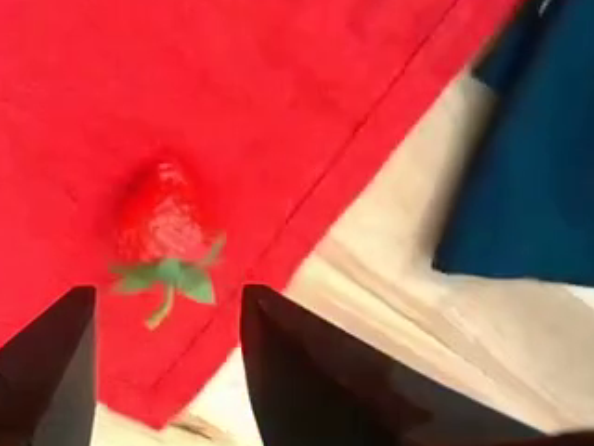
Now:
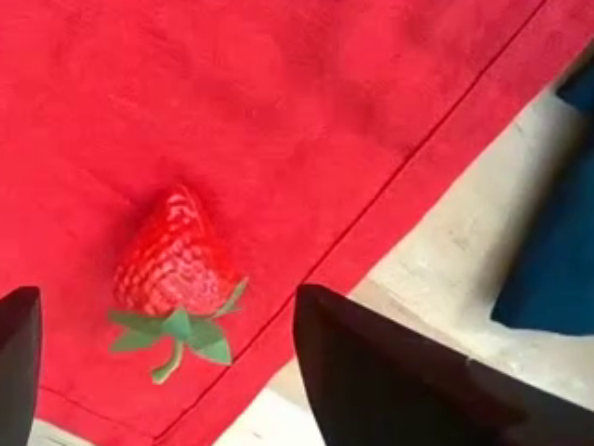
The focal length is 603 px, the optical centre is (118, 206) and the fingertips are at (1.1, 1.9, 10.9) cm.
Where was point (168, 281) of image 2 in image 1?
[161, 232]
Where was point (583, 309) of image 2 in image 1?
[506, 256]
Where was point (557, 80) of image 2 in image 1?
[471, 63]
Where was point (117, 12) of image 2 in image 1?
[118, 10]
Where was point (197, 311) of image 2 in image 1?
[186, 257]
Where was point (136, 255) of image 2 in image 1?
[132, 212]
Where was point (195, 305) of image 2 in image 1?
[185, 253]
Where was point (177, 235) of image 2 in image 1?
[168, 194]
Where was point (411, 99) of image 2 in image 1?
[355, 81]
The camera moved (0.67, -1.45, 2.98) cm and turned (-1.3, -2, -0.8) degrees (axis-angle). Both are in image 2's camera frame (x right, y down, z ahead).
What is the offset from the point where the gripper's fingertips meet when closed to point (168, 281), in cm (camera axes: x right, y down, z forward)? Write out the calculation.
Match in image 1: (161, 232)
Lens distortion: small
With the camera's turn undone = (161, 232) rotated by (1.3, 2, 0.8) degrees = (182, 219)
Parallax in y = 219 - 281 = -62 px
Pixels from centre = 219 - 206 = 13 px
Depth = (focal length · move down - pixels from centre · move ahead) / parallax = (603 · (-1.45) - 13 · 2.98) / (-62) = (-874.35 - 38.74) / (-62) = -913.09 / (-62) = 14.7 cm
Right of the camera = (x - centre x) · depth / focal length = (168 - 118) · 14.7 / 603 = 1.2 cm
Down from the camera = (y - centre y) · depth / focal length = (281 - 206) · 14.7 / 603 = 1.8 cm
Offset = (right, down, depth) - fingertips = (1.2, 1.8, 14.7) - (1.1, 1.9, 10.9) = (0.1, -0.1, 3.8) cm
Is that point where the fingertips would close? no
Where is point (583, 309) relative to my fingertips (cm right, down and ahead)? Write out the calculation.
Match in image 1: (506, 256)
Lens distortion: small
With the camera's turn undone = (506, 256) rotated by (1.3, 2, 0.8) degrees = (535, 249)
Parallax in y = 249 - 309 = -60 px
Pixels from centre = 249 - 206 = 43 px
Depth = (focal length · move down - pixels from centre · move ahead) / parallax = (603 · (-1.45) - 43 · 2.98) / (-60) = (-874.35 - 128.14) / (-60) = -1002.49 / (-60) = 16.7 cm
Right of the camera = (x - centre x) · depth / focal length = (583 - 118) · 16.7 / 603 = 12.9 cm
Down from the camera = (y - centre y) · depth / focal length = (309 - 206) · 16.7 / 603 = 2.9 cm
Offset = (right, down, depth) - fingertips = (12.9, 2.9, 16.7) - (1.1, 1.9, 10.9) = (11.8, 1.0, 5.8) cm
Is that point where the fingertips would close? no
